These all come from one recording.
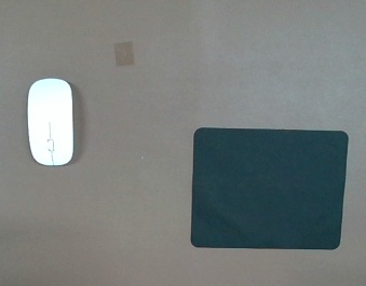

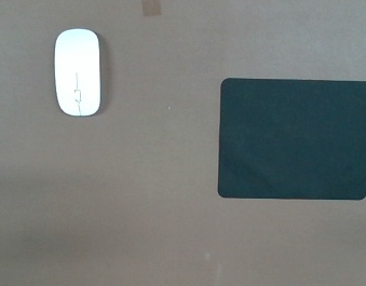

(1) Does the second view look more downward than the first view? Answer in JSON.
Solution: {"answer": "yes"}
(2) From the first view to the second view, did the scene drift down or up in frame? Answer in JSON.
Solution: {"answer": "up"}
